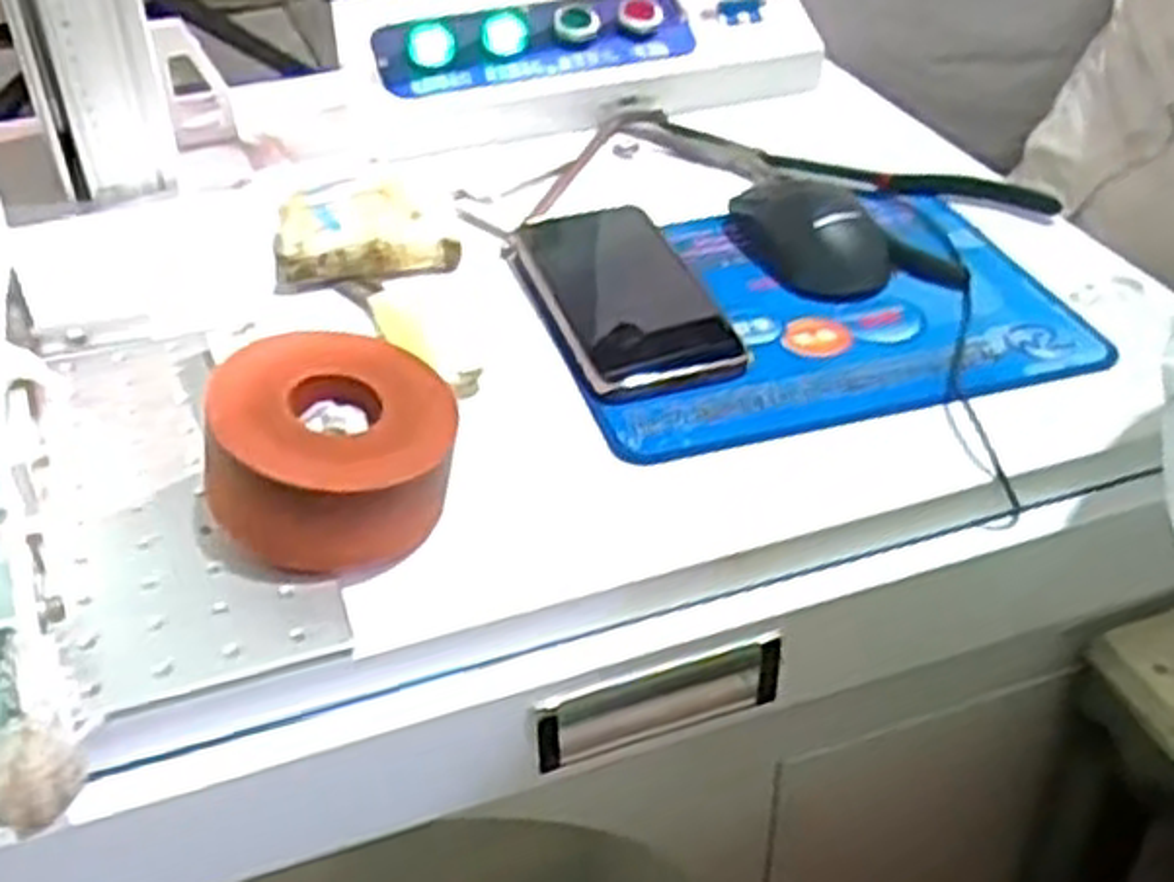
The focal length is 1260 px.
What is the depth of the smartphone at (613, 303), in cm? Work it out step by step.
Opposite edges: (513, 232), (745, 367)
Physical size across the view ~ 13.8 cm
Size in pixels = sqrt((745 - 513)**2 + (367 - 232)**2) = 268 px
Depth = focal length * physical size / size in pixels = 1260 * 13.8 / 268 = 64.9 cm
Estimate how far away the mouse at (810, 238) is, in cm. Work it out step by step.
Opposite edges: (731, 236), (886, 237)
Physical size across the view ~ 8.5 cm
Size in pixels = sqrt((886 - 731)**2 + (237 - 236)**2) = 155 px
Depth = focal length * physical size / size in pixels = 1260 * 8.5 / 155 = 69.1 cm
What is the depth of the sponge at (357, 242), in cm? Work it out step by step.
Opposite edges: (274, 263), (459, 240)
Physical size across the view ~ 10.2 cm
Size in pixels = sqrt((459 - 274)**2 + (263 - 240)**2) = 186 px
Depth = focal length * physical size / size in pixels = 1260 * 10.2 / 186 = 69.1 cm
